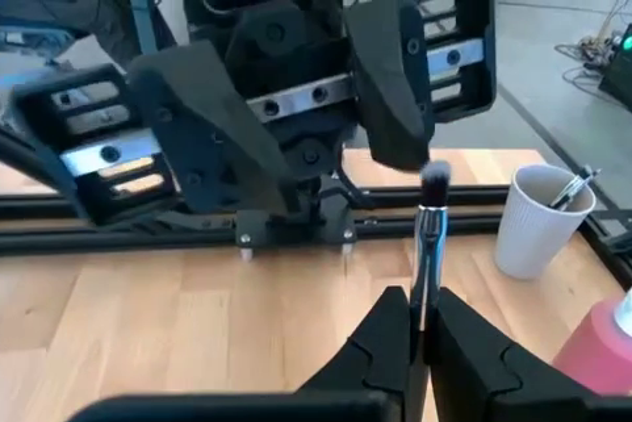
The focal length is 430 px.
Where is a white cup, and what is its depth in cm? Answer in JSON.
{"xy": [539, 220], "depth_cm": 41.4}
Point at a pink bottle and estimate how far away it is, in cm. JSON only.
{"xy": [619, 345], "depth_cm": 25.6}
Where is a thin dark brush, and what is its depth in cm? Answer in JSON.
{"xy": [427, 225], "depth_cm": 8.8}
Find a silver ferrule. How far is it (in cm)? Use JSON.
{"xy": [421, 284], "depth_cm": 9.2}
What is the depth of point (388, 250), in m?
0.486
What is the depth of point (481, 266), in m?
0.485
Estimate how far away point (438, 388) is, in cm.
8.8
